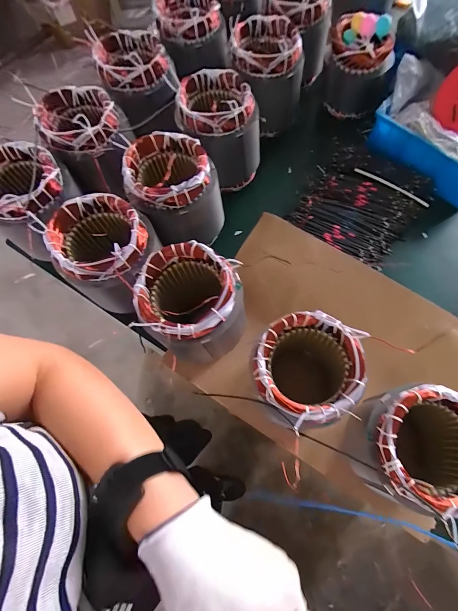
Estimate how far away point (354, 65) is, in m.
0.61
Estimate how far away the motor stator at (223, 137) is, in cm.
59.6
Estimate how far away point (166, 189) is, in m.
0.48
